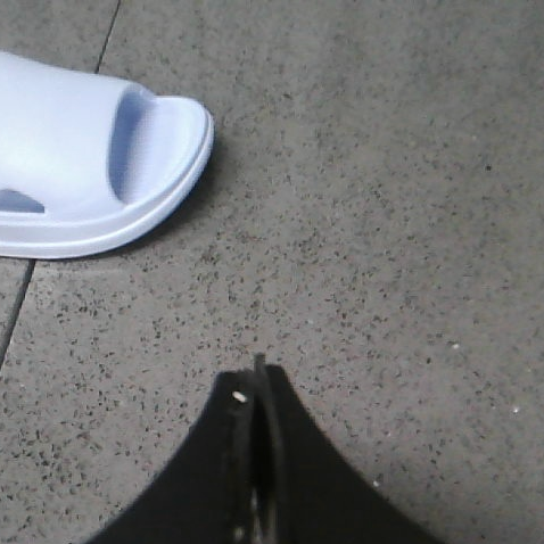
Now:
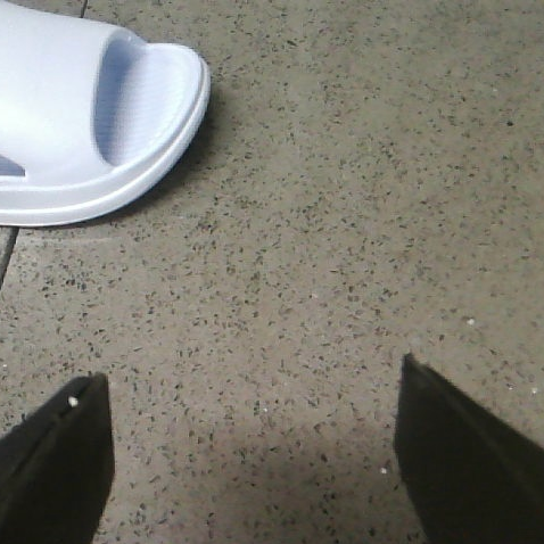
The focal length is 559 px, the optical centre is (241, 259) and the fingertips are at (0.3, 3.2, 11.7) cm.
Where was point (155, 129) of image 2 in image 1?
[164, 171]
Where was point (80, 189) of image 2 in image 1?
[94, 224]
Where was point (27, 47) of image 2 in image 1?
[49, 99]
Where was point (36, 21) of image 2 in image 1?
[56, 76]
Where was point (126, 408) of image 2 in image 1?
[134, 424]
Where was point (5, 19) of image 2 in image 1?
[30, 75]
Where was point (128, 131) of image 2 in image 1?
[139, 173]
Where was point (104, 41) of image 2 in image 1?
[118, 94]
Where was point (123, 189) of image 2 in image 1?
[133, 225]
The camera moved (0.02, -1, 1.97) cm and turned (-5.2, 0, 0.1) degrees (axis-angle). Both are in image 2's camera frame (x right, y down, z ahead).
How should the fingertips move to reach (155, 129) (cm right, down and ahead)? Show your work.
Match in image 1: (164, 171)
Lens distortion: small
Without the rotation = (164, 171) rotated by (5.2, 0, -0.1) degrees = (162, 118)
Disparity in y = 118 − 129 = -11 px
Pixels from centre = 118 − 259 = -141 px
Depth = (focal length × move down − pixels from centre × move ahead) ÷ disparity = (559 × (-1) − (-141) × 1.97) ÷ (-11) = (-559 − (-277.77)) ÷ (-11) = -281.23 ÷ (-11) = 25.6 cm
Right of the camera = (x − centre x) × depth ÷ focal length = (155 − 241) × 25.6 ÷ 559 = -3.9 cm
Down from the camera = (y − centre y) × depth ÷ focal length = (129 − 259) × 25.6 ÷ 559 = -6.0 cm
Offset = (right, down, depth) − fingertips = (-3.9, -6.0, 25.6) − (0.3, 3.2, 11.7) = (-4.2, -9.2, 13.9) cm
Between the fingers? no
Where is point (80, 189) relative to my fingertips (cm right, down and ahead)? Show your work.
Match in image 1: (94, 224)
Lens distortion: small
Without the rotation = (94, 224) rotated by (5.2, 0, -0.1) degrees = (92, 173)
Disparity in y = 173 − 189 = -16 px
Pixels from centre = 173 − 259 = -86 px
Depth = (focal length × move down − pixels from centre × move ahead) ÷ disparity = (559 × (-1) − (-86) × 1.97) ÷ (-16) = (-559 − (-169.42)) ÷ (-16) = -389.58 ÷ (-16) = 24.3 cm
Right of the camera = (x − centre x) × depth ÷ focal length = (80 − 241) × 24.3 ÷ 559 = -7.0 cm
Down from the camera = (y − centre y) × depth ÷ focal length = (189 − 259) × 24.3 ÷ 559 = -3.0 cm
Offset = (right, down, depth) − fingertips = (-7.0, -3.0, 24.3) − (0.3, 3.2, 11.7) = (-7.3, -6.2, 12.6) cm
Between the fingers? no
